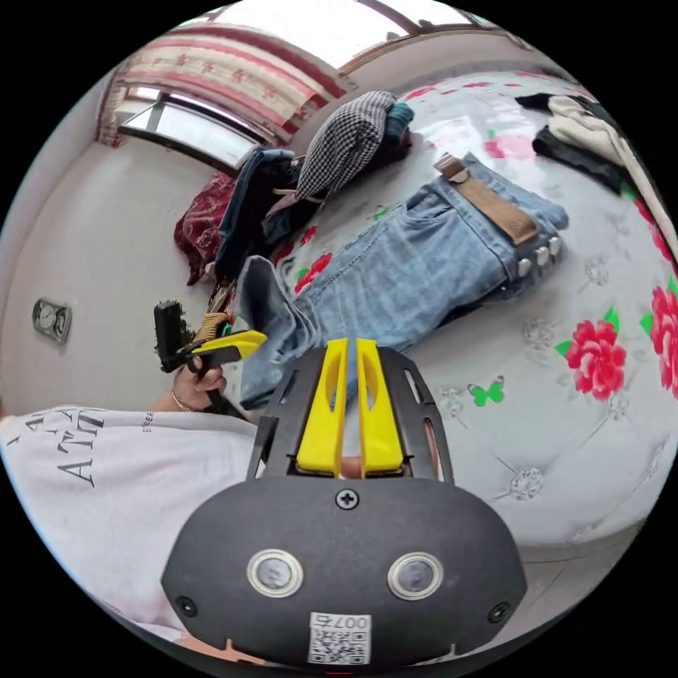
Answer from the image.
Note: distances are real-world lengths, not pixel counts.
* **dist the spot at [311, 169] to the spot at [272, 204]:** 0.243 m
* **estimated 3D distance, the spot at [305, 274] to the spot at [220, 267]:** 0.684 m
* **viewer distance to the spot at [168, 291]:** 1.256 m
